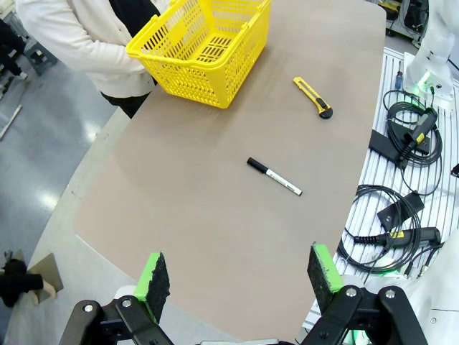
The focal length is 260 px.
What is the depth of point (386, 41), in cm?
181.5
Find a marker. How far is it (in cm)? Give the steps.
Location: (255, 164)
Edges: (247, 159), (301, 194)
Span in the image = √((301 - 247)² + (194 - 159)²) = 64 px
Physical span ≈ 13.7 cm
Depth = focal length · physical span / span in the image = 260 · 13.7 / 64 = 55.7 cm
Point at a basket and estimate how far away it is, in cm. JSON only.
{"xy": [201, 48], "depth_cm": 73.1}
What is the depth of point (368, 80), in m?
0.613
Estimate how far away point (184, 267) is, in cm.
50.2
